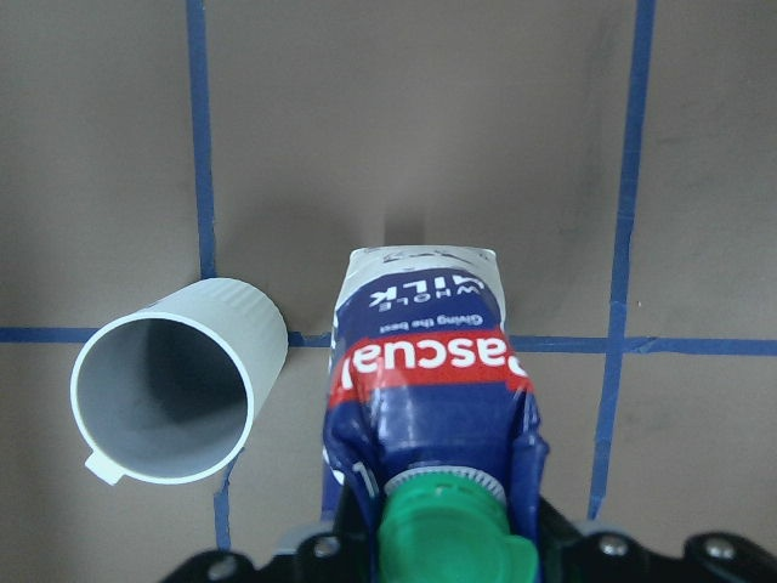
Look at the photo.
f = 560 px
What's the fingertip-to-target distance if the target is the green cap? In centimeters, please. Leave out the unit.

3.6

